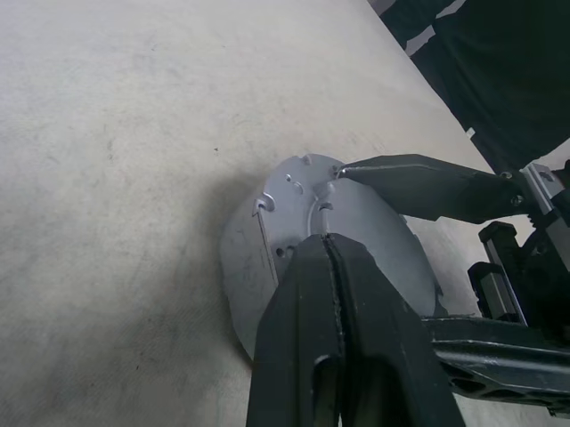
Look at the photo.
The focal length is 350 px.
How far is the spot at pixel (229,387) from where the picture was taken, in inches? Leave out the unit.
3.9

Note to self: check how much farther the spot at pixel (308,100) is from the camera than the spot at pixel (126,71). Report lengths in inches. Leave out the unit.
3.7

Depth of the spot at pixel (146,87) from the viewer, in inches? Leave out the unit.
5.6

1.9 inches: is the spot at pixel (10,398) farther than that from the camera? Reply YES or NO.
YES

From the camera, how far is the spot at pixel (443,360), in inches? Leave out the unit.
3.3

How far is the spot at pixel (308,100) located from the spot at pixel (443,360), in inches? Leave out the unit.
7.4

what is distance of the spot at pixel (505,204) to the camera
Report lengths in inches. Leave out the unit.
5.7

